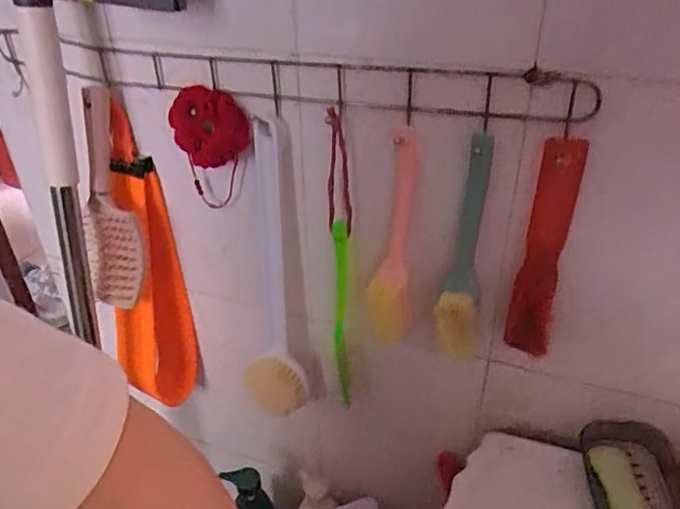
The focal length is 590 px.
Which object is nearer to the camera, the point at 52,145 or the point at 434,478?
the point at 52,145

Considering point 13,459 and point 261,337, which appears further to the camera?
point 261,337

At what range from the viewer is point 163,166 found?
61.7 cm

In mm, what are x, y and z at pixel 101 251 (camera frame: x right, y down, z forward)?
(-259, -4, 644)

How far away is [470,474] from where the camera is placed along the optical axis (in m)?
0.586

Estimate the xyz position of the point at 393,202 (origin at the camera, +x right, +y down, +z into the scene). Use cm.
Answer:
(5.0, -4.8, 54.8)

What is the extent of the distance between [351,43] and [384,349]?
13.37 inches

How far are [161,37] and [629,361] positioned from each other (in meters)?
0.521

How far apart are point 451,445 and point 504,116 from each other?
397 millimetres

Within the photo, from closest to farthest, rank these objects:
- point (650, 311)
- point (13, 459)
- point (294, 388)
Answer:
point (13, 459)
point (650, 311)
point (294, 388)

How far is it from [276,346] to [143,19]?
379 millimetres

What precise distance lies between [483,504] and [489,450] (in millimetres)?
61

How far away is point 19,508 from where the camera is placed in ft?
0.688

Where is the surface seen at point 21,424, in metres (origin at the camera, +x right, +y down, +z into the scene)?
(-0.112, 0.060, 0.208)

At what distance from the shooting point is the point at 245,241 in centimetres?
63.4

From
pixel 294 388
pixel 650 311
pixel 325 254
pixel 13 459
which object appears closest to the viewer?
pixel 13 459

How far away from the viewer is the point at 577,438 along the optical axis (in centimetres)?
60.2

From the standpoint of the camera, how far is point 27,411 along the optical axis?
0.210 metres

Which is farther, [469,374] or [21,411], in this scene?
[469,374]

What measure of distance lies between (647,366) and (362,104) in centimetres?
34.9

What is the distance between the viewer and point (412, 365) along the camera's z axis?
0.636 m

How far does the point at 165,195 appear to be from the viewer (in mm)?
646

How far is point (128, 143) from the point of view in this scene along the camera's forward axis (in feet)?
2.017
